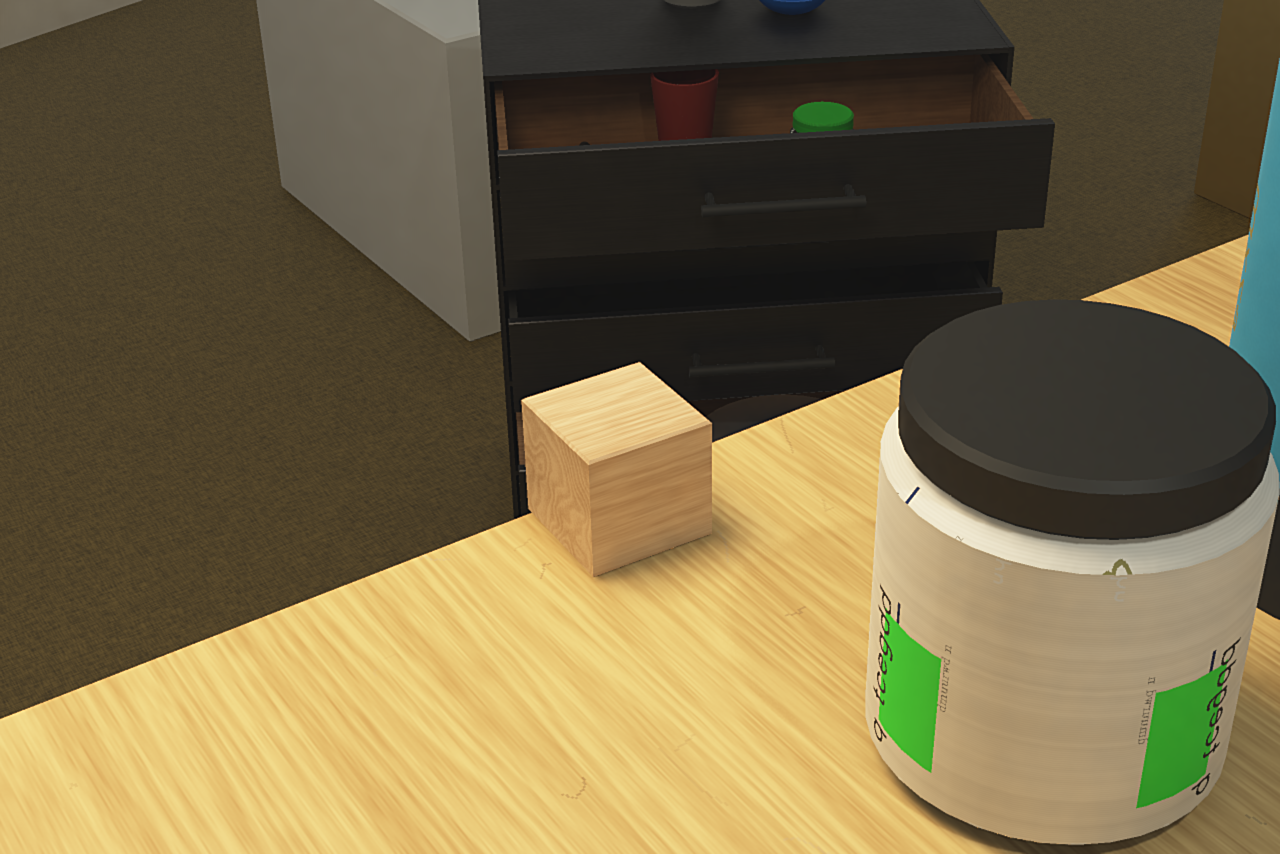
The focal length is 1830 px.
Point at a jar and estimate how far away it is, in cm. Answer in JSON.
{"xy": [1067, 567], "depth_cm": 38.4}
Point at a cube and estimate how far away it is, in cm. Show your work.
Location: (618, 467)
Edges: (591, 377), (648, 556)
Span in the image = √((648 - 591)² + (556 - 377)²) = 188 px
Actual span ≈ 5.5 cm
Depth = focal length · actual span / span in the image = 1830 · 5.5 / 188 = 53.5 cm
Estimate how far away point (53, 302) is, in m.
2.612
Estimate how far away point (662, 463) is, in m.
0.517
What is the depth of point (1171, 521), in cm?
38.2
